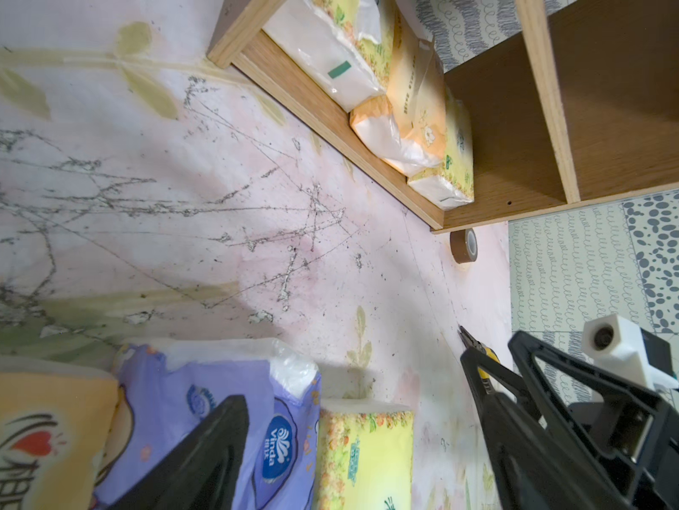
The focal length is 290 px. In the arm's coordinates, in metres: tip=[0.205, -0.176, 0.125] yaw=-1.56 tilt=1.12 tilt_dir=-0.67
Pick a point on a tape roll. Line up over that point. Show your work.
Tape roll: pixel (465, 253)
Where the gripper would land: (263, 392)
Error right in the picture ≈ 0.354 m
Error up in the picture ≈ 0.145 m
Picture right, in the arm's axes = (cos(yaw), sin(yaw)) = (cos(-1.56), sin(-1.56)) = (0.011, -1.000)
Picture up, in the arm's axes = (-sin(yaw), cos(yaw)) = (1.000, 0.011)
Move = error right × picture right + error up × picture up = 0.354 × (0.011, -1.000) + 0.145 × (1.000, 0.011) = (0.149, -0.352) m
Goal = tip + move = (0.205, -0.176) + (0.149, -0.352) = (0.354, -0.528) m
Length of the move = √(0.149² + (-0.352)²) = 0.382 m
Already lined up (within 0.02 m)? 0.382 ≥ 0.02, so no
